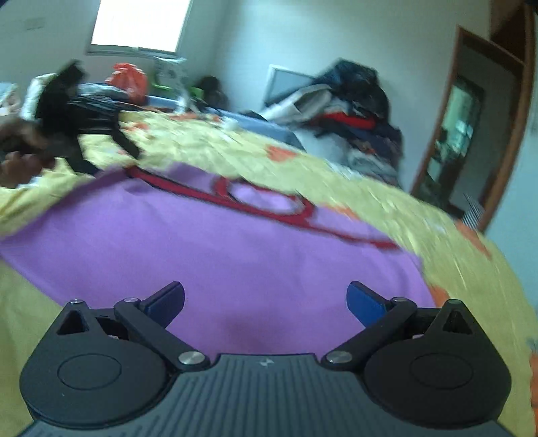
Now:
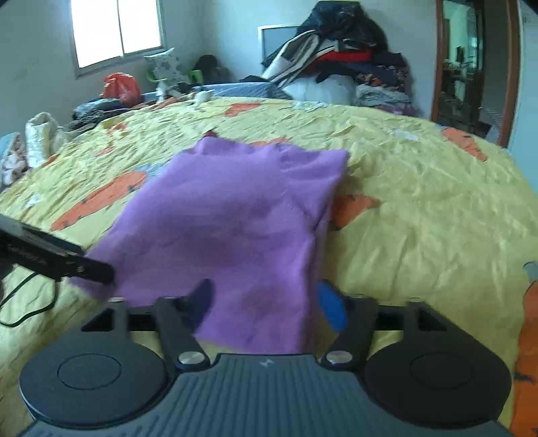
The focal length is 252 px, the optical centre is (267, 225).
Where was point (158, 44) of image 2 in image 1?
[172, 49]
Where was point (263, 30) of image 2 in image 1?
[276, 70]
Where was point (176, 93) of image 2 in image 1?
[194, 109]
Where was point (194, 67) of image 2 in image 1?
[196, 85]
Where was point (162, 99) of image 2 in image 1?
[183, 111]
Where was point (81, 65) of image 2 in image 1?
[93, 41]
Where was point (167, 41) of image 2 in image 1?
[182, 49]
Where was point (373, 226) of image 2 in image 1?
hidden
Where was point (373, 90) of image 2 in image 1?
[365, 158]
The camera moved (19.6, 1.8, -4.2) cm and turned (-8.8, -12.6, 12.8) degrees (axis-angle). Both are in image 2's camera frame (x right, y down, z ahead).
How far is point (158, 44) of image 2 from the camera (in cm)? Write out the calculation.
In image 1: (172, 49)
Lens distortion: too large to triangulate
Depth by eye ~ 206.8 cm
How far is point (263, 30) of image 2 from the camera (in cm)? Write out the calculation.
In image 1: (276, 70)
Lens distortion: too large to triangulate
Depth by eye ~ 209.6 cm
